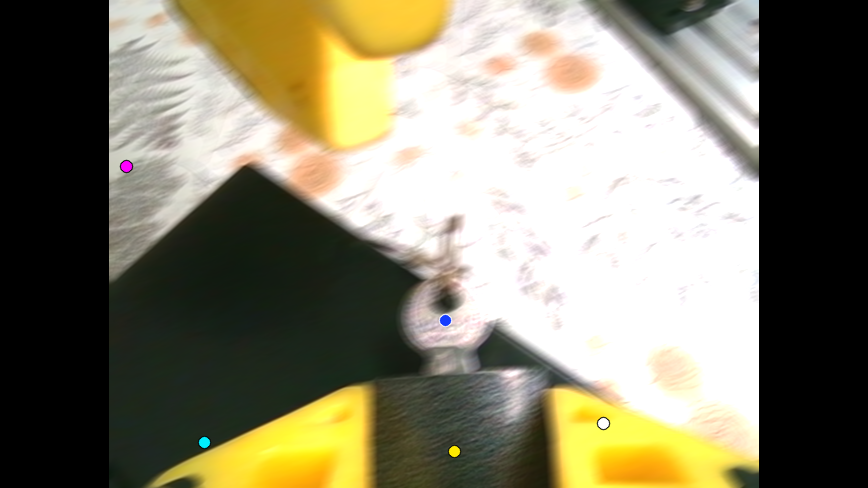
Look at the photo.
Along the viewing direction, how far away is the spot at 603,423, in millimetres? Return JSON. {"estimate_mm": 76}
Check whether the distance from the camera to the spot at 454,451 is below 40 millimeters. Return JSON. {"estimate": false}
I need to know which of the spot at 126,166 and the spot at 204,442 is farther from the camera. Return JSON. {"estimate": "spot at 126,166"}
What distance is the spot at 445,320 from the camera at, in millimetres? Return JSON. {"estimate_mm": 97}
